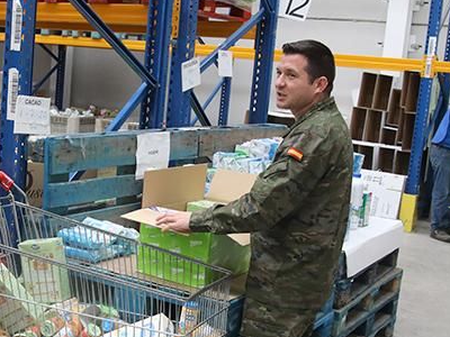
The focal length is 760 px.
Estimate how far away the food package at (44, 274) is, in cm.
314.3
